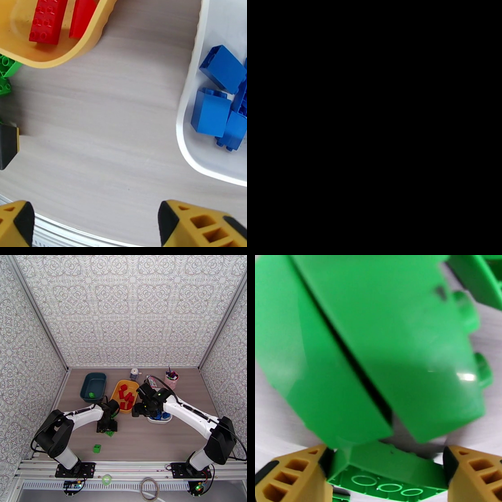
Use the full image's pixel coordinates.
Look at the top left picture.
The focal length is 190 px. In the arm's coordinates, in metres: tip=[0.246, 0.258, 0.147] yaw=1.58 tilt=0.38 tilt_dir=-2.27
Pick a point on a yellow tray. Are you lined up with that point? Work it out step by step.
Yellow tray: at (6, 38)
Spot straight below the gripper: (135, 135)
Offset right in the image: about -0.153 m
Offset up in the image: about 0.120 m
Image right, in the arm's axes = (cos(yaw), sin(yaw)) = (cos(1.58), sin(1.58)) = (-0.009, 1.000)
Image up, in the arm's axes = (-sin(yaw), cos(yaw)) = (-1.000, -0.009)
Move = offset right * image right + offset up * image up = -0.153 * (-0.009, 1.000) + 0.120 * (-1.000, -0.009) = (-0.119, -0.154) m
New position = tip + move = (0.246, 0.258) + (-0.119, -0.154) = (0.127, 0.104) m
Distance to move = sqrt((-0.119)^2 + (-0.154)^2) = 0.195 m
Lined up (within 0.02 m)? 0.195 >= 0.02, so no
